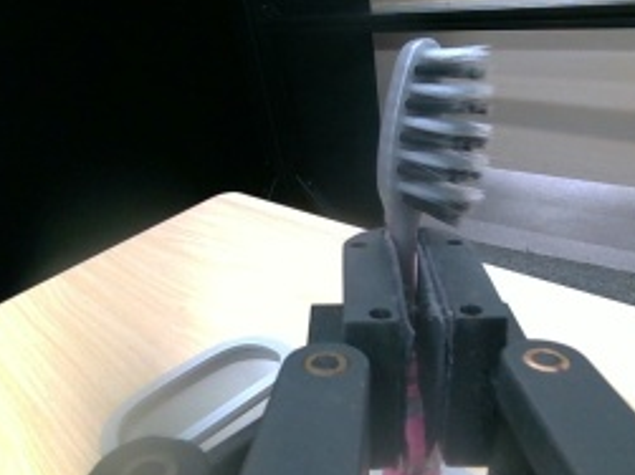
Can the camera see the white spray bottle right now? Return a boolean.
False
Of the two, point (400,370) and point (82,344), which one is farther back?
point (82,344)
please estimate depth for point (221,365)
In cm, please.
23.3
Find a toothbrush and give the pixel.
(433,130)
